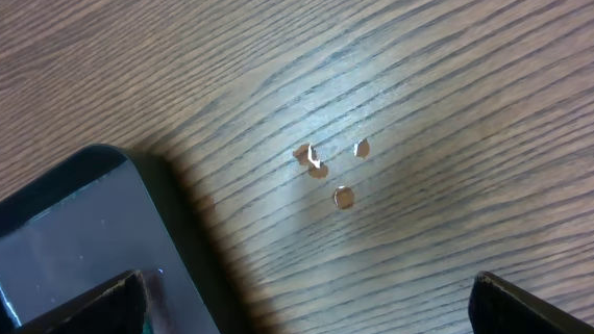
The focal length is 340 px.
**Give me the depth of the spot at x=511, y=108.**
around 7.1 inches

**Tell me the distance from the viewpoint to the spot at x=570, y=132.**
around 6.9 inches

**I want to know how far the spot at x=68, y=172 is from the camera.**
around 8.1 inches

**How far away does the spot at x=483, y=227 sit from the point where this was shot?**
around 7.4 inches

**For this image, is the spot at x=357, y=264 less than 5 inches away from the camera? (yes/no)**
no

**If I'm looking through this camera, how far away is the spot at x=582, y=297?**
around 7.1 inches

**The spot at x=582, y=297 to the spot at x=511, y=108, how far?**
around 4.4 inches

